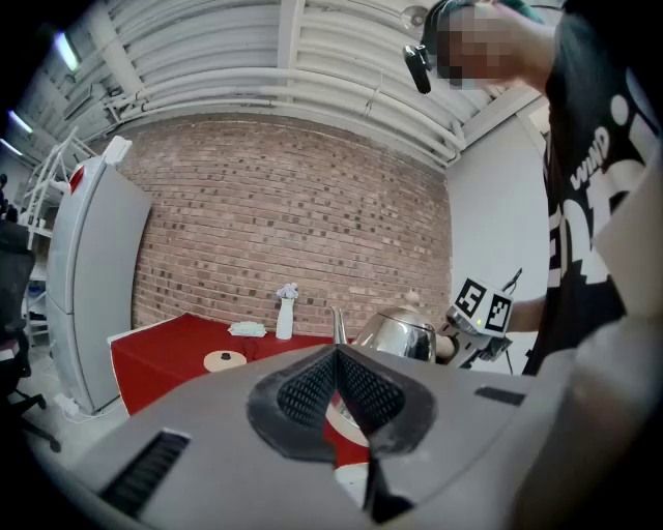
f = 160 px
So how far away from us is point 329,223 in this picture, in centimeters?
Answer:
Looks like 109.9 cm.
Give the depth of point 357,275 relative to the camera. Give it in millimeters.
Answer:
1109 mm or so.
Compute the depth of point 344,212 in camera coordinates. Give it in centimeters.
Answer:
Point 344,212 sits about 113.2 cm away.
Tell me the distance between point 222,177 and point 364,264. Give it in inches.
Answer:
I get 49.7 in.
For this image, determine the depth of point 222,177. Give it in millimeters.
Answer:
Estimated at 942 mm.
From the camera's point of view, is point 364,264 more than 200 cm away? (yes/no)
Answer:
no
